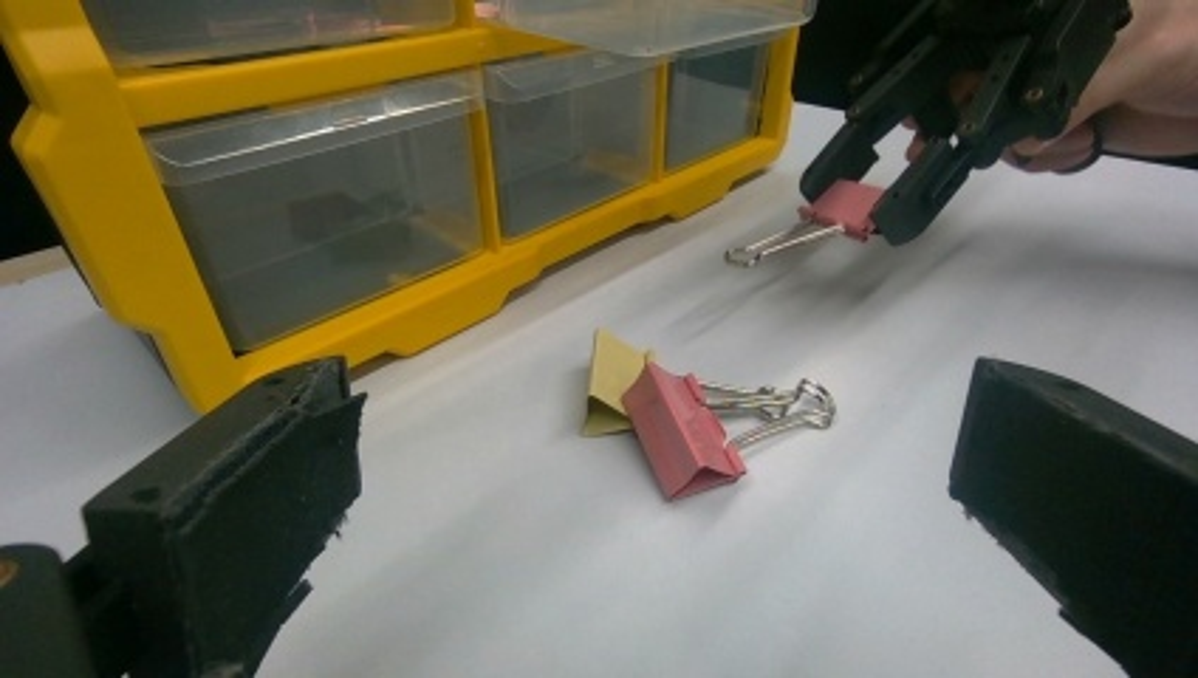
Give an estimate of the overall length of the red clip located at (696, 461). I need it in cm.
=> ~4.6 centimeters
how wide the red clip located at (696, 461) is, in cm?
=> ~2.7 centimeters
What depth does the camera see the red clip located at (696, 461) at, in cm?
=> ~18.9 centimeters
